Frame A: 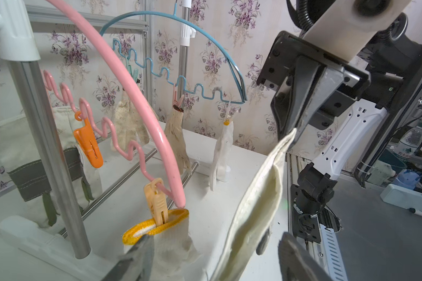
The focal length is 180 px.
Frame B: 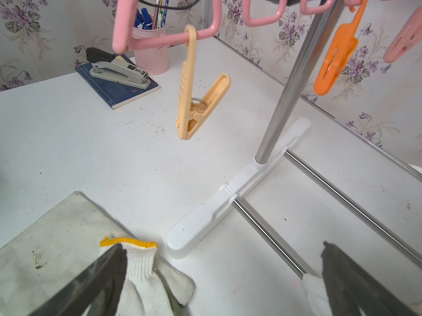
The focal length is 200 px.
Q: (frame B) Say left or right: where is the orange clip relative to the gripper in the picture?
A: right
